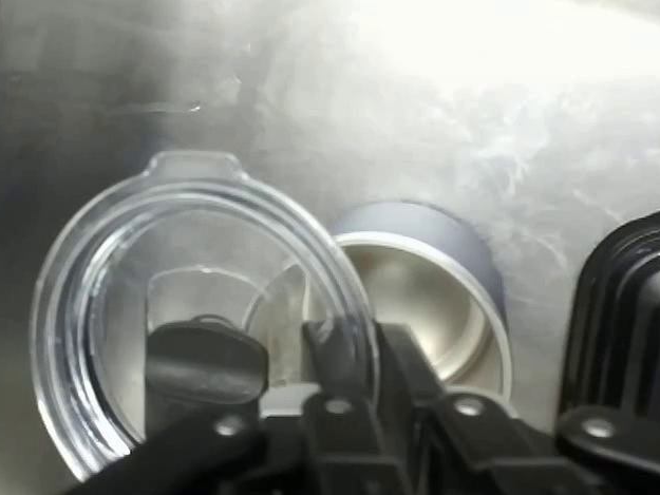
Tell me the distance from the viewpoint to pixel (x=200, y=268).
Answer: about 19.7 centimeters
What is the distance between the camera and pixel (x=62, y=128)?
Answer: about 29.0 centimeters
Which one is deeper in the image, pixel (x=630, y=170) or pixel (x=153, y=301)?
Answer: pixel (x=630, y=170)
Pixel (x=200, y=75) vs pixel (x=22, y=151): is the first one farther from the camera? Reply YES or NO.
Answer: YES
how far away is pixel (x=48, y=49) from the camera in this shot
Answer: about 26.4 centimeters
